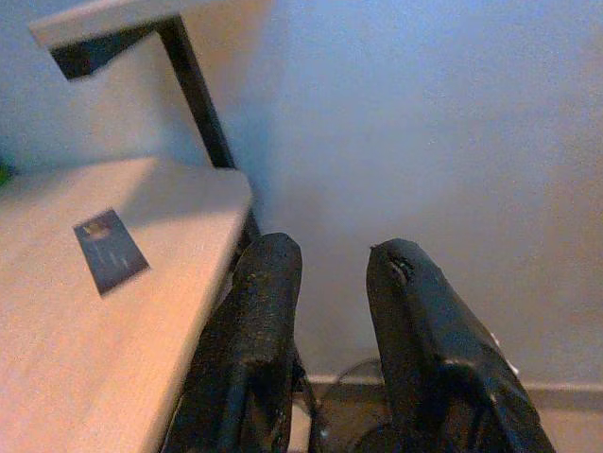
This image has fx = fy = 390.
(1) Depth of the small dark card located at 111,249 from the viewer, in centimeters?
Solution: 35.7
(2) Depth of the spot at pixel 195,103 from the viewer, in centimeters?
Solution: 40.0
(3) I'm wondering how far the spot at pixel 229,115 is from the spot at pixel 340,65. Use centimeters.
Solution: 14.0
(4) Depth estimate for the spot at pixel 134,179, please. Use centimeters.
Solution: 46.5
(5) Tell me the distance between the camera and the spot at pixel 502,60. Use centimeters.
Solution: 38.1
(6) depth from camera for the spot at pixel 267,328
Use centimeters.
Solution: 6.3
(7) Estimate the distance between the camera and the spot at pixel 340,65. Use centimeters.
Solution: 40.2
(8) Which is farther from the spot the photo was taken from, the spot at pixel 229,115 or the spot at pixel 420,26?
Solution: spot at pixel 229,115
